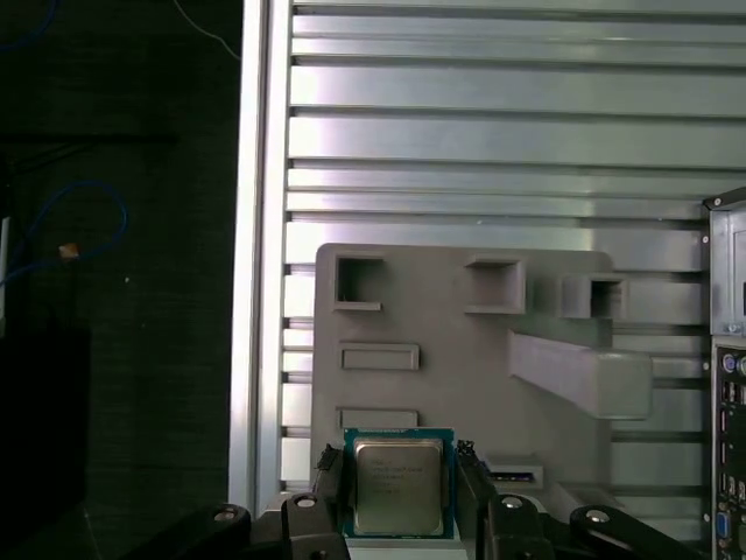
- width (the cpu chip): 0.028 meters.
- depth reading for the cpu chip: 0.147 meters.
